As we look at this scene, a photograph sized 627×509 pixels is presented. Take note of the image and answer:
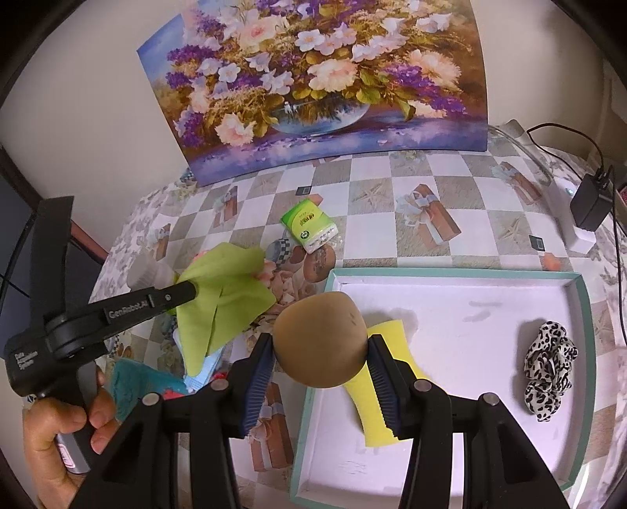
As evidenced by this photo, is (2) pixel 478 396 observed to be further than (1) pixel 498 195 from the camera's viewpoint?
No

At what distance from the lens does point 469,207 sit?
0.253 m

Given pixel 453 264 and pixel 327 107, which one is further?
pixel 327 107

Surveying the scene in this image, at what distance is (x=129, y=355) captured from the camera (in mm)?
311

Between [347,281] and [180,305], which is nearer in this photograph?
[180,305]

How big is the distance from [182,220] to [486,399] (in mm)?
540

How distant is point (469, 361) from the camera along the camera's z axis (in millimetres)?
179

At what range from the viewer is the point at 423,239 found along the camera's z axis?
25.4 centimetres

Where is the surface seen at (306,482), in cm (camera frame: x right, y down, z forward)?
(-1.1, 19.8, 16.7)

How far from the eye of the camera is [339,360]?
10.7 cm

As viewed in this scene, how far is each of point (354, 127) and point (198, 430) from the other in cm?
40.9

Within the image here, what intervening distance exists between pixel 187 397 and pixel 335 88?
403mm

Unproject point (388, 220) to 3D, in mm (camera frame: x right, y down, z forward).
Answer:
(86, -68, 281)

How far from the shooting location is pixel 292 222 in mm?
297

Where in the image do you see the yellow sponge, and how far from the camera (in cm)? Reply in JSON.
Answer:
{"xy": [376, 422], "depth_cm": 15.7}

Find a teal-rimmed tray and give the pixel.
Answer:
(580, 297)

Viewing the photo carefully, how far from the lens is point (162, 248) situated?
0.417 m

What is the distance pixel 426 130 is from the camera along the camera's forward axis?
304 millimetres

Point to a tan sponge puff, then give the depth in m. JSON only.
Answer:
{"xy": [319, 338], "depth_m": 0.109}

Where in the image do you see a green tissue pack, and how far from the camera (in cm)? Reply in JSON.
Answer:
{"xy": [309, 224], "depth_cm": 28.5}

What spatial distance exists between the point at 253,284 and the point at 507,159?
0.430m

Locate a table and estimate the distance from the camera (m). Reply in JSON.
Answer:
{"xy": [466, 204], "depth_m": 0.257}
